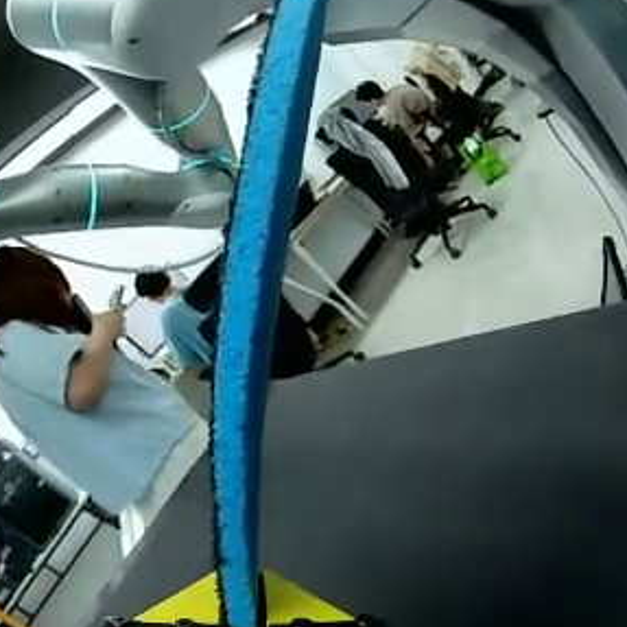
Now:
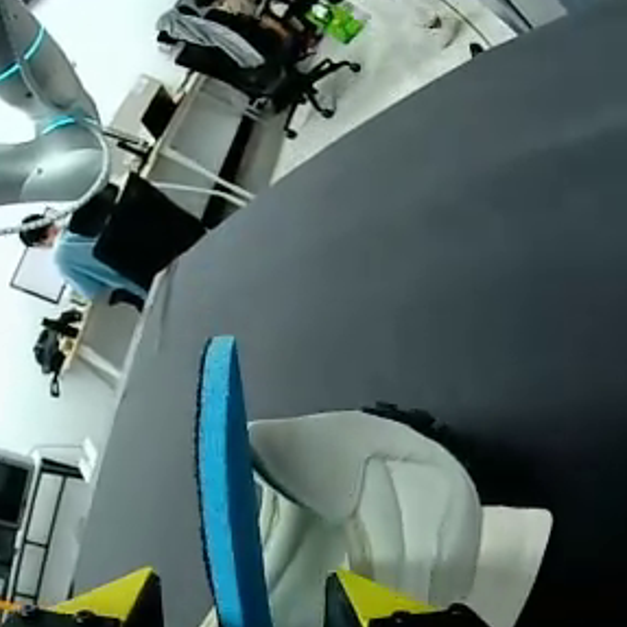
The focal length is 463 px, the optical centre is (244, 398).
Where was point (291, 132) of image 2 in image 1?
[417, 261]
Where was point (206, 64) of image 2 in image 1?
[354, 171]
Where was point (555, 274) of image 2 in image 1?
[588, 582]
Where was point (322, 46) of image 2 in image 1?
[464, 182]
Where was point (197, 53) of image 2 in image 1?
[348, 159]
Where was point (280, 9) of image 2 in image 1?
[434, 134]
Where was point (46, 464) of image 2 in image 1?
[89, 503]
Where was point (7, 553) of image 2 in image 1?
[22, 569]
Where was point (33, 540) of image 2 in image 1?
[52, 566]
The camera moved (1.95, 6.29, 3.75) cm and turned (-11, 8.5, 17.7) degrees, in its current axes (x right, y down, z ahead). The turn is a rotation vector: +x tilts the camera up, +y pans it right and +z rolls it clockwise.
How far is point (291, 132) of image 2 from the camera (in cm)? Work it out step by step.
Same point in image 1: (417, 261)
Lens distortion: too large to triangulate
Depth by eye ≈ 268.8 cm
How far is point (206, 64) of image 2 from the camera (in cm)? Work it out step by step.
Same point in image 1: (354, 171)
Lens distortion: too large to triangulate
Depth by eye ≈ 210.9 cm
